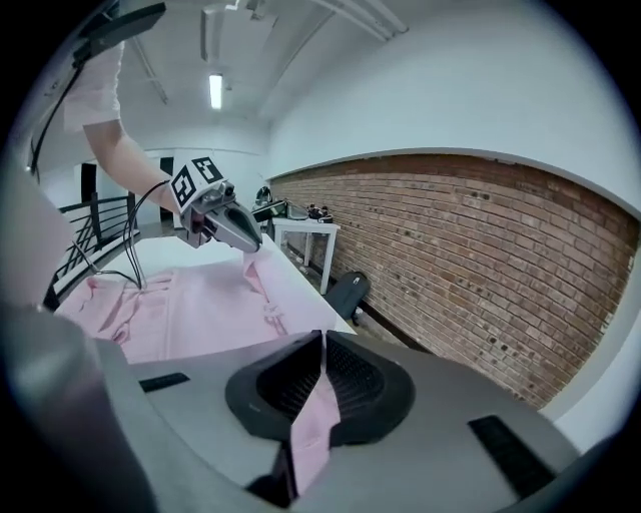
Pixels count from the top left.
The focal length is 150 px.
Tell which is farther away: point x=435, y=157 or point x=387, y=334.
a) point x=387, y=334
b) point x=435, y=157
a
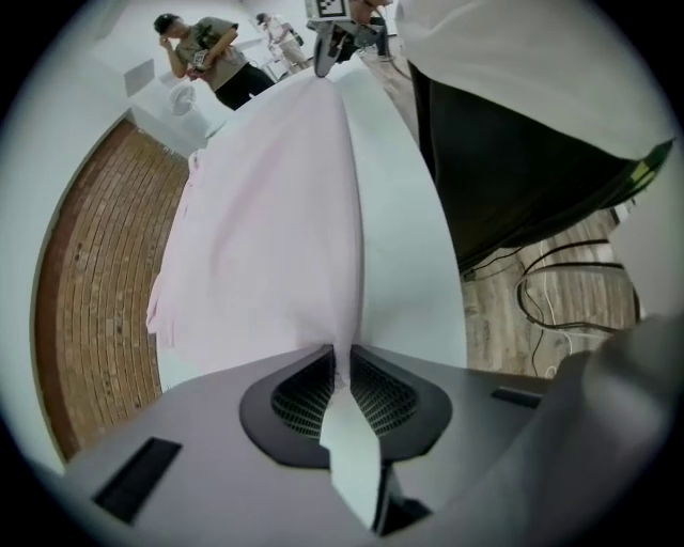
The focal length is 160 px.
Tell which is farther away: point x=374, y=392 or point x=479, y=283.
a) point x=374, y=392
b) point x=479, y=283
b
